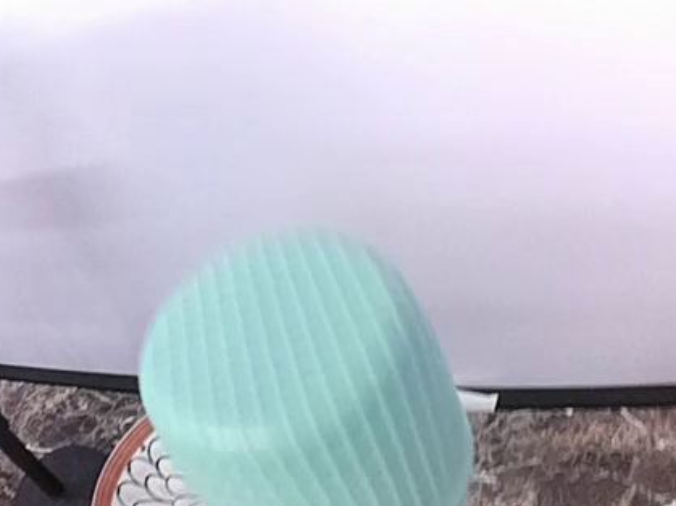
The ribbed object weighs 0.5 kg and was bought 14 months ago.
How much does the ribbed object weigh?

The ribbed object weighs 0.5 kg.

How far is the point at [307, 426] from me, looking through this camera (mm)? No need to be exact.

Around 57 millimeters

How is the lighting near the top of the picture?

Very bright, nearly washed out

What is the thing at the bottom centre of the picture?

A rounded, ribbed mint-green object

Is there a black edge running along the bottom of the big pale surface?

Yes, there is.

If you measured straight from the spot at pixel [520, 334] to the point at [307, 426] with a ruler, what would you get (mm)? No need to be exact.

Around 388 millimeters

